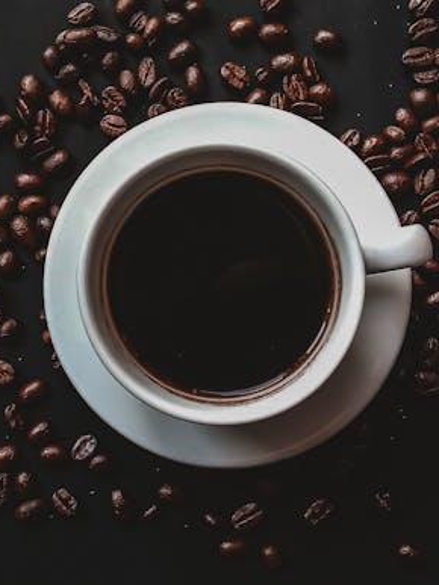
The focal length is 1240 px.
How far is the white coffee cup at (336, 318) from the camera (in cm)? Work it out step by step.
Edges: (81, 254), (430, 254)
True size ~ 12.3 cm
Apparent size = 430 - 81 = 349 px
Depth = focal length * true size / apparent size = 1240 * 12.3 / 349 = 43.7 cm
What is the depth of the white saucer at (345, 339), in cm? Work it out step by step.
Edges: (45, 255), (432, 255)
True size ~ 14.4 cm
Apparent size = 432 - 45 = 387 px
Depth = focal length * true size / apparent size = 1240 * 14.4 / 387 = 46.1 cm
